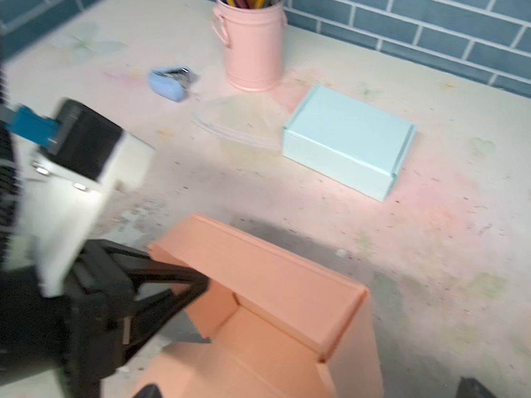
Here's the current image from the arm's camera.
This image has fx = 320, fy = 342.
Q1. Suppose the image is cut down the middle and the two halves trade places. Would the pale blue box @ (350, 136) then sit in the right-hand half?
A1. no

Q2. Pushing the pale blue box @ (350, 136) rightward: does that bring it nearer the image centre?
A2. no

